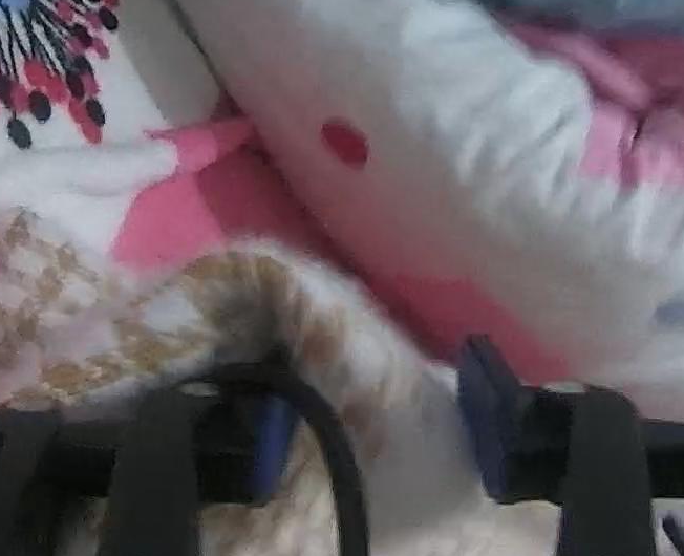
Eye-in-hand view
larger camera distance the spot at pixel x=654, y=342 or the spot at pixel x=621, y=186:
The spot at pixel x=654, y=342.
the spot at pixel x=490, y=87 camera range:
27 cm.
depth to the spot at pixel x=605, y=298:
31 cm.
